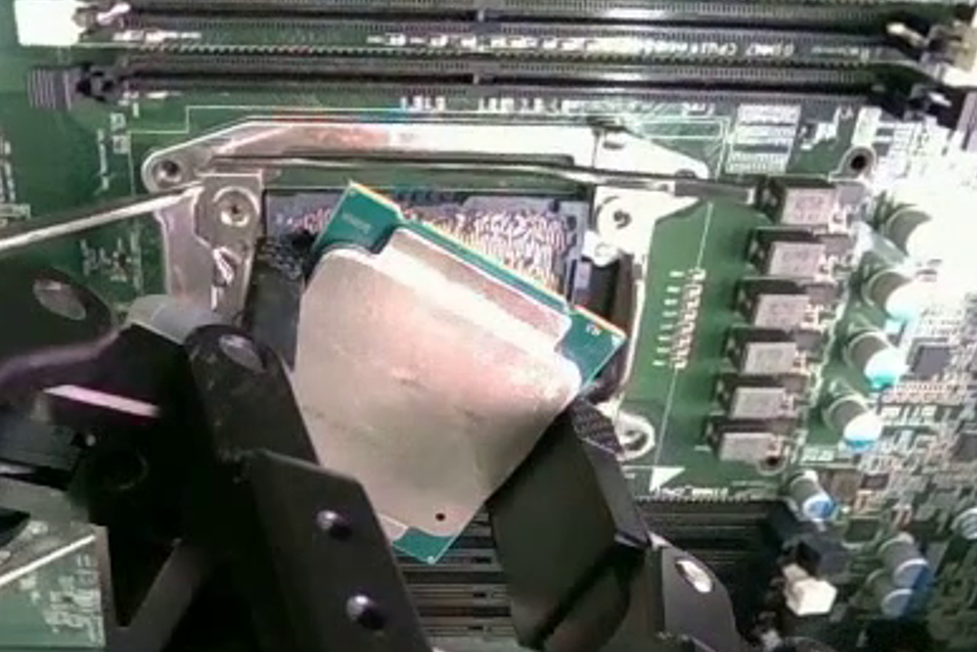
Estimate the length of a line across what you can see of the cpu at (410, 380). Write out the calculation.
Physical span ≈ 4.0 cm
Edge pixels: (299, 313), (528, 451)
Span in the image = sqrt((528 - 299)^2 + (451 - 313)^2) = 267 px
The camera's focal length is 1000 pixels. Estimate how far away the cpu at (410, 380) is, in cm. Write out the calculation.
Distance from the camera = focal length * physical span / span in the image = 1000 * 4.0 / 267 = 15.0 cm
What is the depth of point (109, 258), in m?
0.190
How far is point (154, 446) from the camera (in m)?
0.113
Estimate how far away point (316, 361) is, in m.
0.146
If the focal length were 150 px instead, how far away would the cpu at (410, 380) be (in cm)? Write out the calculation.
Distance from the camera = focal length * physical span / span in the image = 150 * 4.0 / 267 = 2.2 cm
